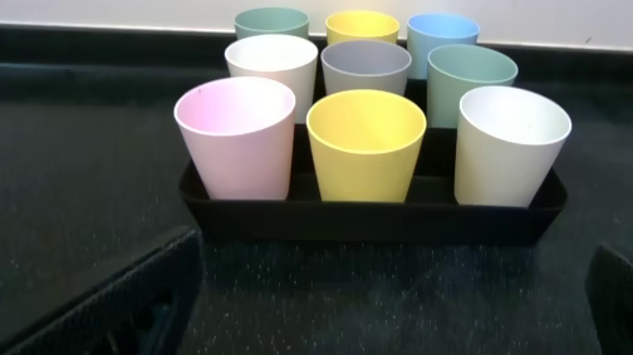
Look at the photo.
Prompt: A sideways reach starts at the yellow cup near [366, 123] and ends at the white cup near [514, 128]. Which image direction is that, right or left?
Response: right

Prompt: If someone meant to list the yellow cup near [366, 123] and the white cup near [514, 128] from right to left but mistakenly went left to right, which would they name first, the white cup near [514, 128] or the yellow cup near [366, 123]?
Response: the yellow cup

